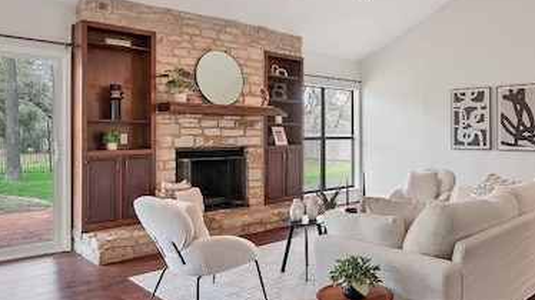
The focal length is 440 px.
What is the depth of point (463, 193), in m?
4.559
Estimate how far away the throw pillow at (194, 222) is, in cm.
320.1
